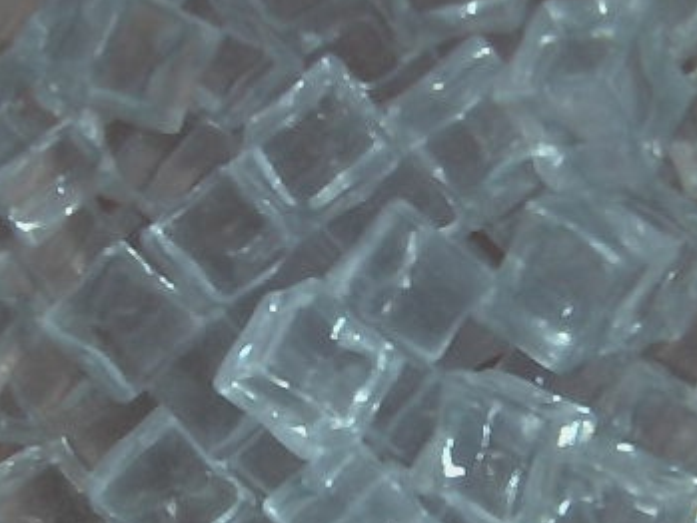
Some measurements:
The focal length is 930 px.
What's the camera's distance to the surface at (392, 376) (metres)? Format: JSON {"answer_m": 0.160}
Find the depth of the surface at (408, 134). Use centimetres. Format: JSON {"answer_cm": 16.7}
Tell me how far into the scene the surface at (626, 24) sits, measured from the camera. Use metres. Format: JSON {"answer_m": 0.151}
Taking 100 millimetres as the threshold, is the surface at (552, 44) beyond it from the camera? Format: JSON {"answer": true}
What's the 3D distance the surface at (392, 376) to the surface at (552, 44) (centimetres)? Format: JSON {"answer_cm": 6.0}
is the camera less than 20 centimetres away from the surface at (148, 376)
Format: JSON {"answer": true}
